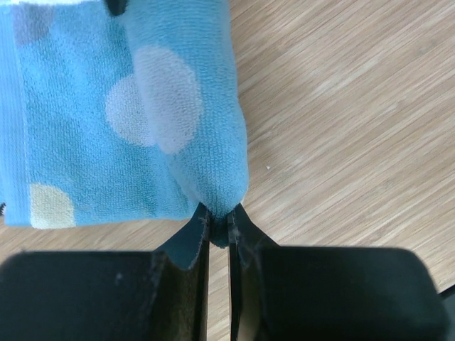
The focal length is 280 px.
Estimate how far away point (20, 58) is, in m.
0.158
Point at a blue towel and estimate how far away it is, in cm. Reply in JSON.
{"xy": [122, 124], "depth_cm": 16.6}
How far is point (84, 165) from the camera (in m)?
0.165
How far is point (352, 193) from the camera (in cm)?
18.8
